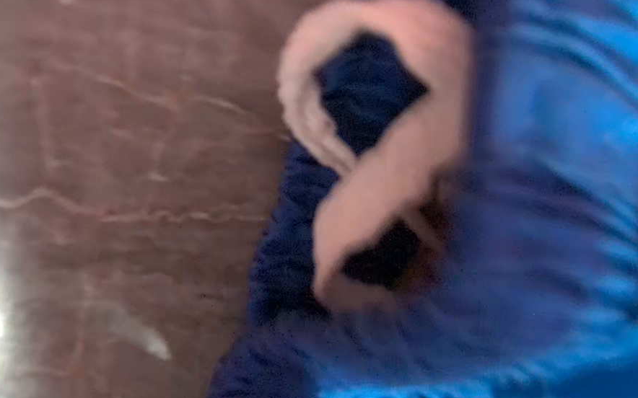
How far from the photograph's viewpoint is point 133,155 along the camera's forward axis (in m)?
0.074

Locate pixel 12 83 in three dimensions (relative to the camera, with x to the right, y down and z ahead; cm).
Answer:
(-4.4, -1.5, 6.4)

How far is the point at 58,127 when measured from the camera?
0.225 feet

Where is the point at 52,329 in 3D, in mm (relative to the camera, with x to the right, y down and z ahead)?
(-46, 21, 80)

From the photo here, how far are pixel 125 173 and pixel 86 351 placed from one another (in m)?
0.032

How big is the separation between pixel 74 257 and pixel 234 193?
0.028 metres

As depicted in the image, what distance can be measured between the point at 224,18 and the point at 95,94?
22 mm

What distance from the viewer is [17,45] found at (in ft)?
0.206

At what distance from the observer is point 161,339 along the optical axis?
0.289 feet

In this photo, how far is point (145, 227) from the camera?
0.259ft

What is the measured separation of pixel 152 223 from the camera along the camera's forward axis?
79 millimetres

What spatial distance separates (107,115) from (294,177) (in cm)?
3.2

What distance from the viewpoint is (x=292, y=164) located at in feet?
0.272

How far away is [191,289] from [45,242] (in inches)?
1.01

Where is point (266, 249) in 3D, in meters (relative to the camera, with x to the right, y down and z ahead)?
(-0.010, 0.008, 0.086)

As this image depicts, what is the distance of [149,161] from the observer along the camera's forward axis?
0.247 feet

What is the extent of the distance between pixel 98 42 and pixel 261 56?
0.081ft

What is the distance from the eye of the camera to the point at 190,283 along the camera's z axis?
86mm
